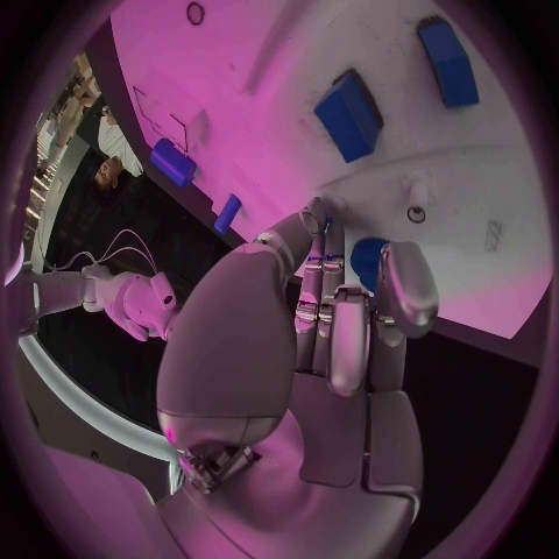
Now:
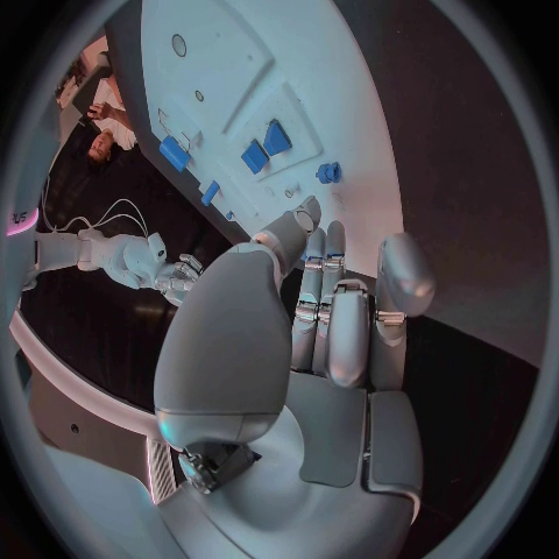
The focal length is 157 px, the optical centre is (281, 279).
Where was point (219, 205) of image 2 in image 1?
[243, 230]
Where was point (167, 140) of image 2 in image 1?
[159, 145]
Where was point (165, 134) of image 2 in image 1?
[157, 136]
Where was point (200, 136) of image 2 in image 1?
[205, 121]
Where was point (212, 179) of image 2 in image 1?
[229, 193]
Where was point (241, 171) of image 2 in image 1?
[283, 172]
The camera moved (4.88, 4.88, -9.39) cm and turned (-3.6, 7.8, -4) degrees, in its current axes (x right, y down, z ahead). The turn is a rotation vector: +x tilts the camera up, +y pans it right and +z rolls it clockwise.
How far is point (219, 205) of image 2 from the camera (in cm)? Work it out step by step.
Same point in image 1: (243, 230)
Lens distortion: too large to triangulate
Depth by eye ≈ 33.7 cm
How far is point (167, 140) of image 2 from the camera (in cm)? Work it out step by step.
Same point in image 1: (159, 145)
Lens distortion: too large to triangulate
Depth by eye ≈ 20.1 cm
